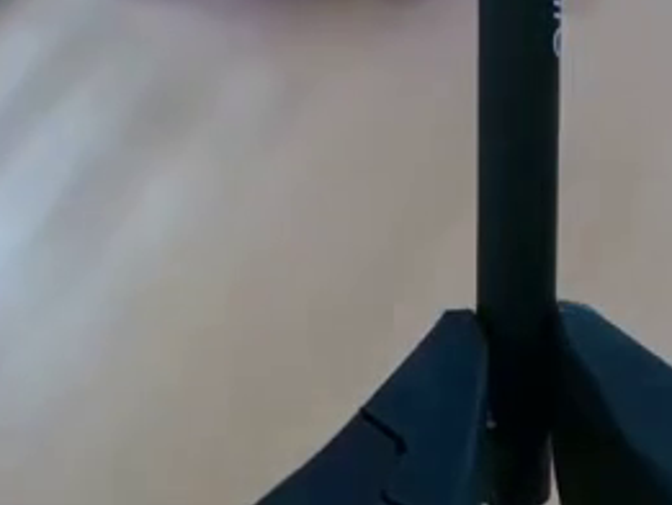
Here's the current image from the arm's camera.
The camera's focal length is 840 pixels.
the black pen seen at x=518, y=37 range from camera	86 millimetres
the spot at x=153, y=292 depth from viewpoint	302 millimetres
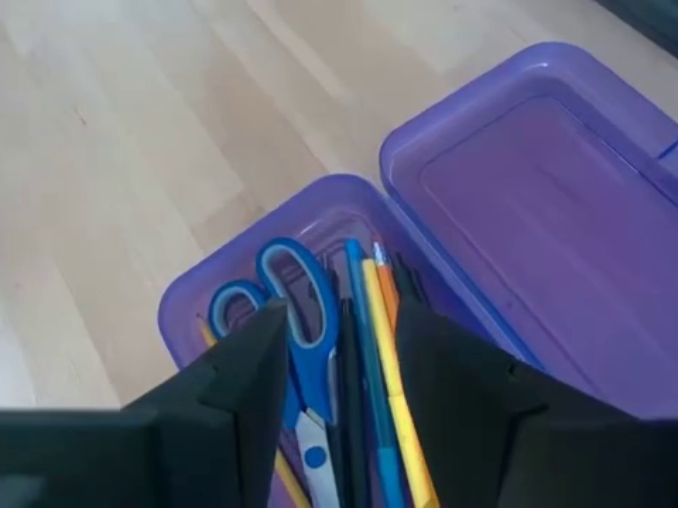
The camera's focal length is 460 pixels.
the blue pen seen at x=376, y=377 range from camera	240 millimetres
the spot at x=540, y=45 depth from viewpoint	282 millimetres
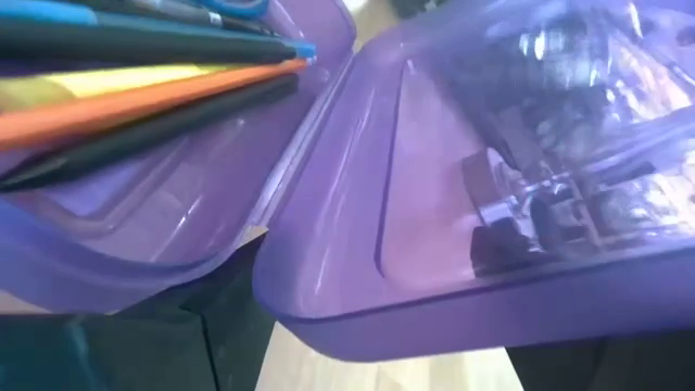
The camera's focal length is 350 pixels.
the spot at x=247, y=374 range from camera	80 millimetres
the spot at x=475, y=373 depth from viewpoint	257 millimetres
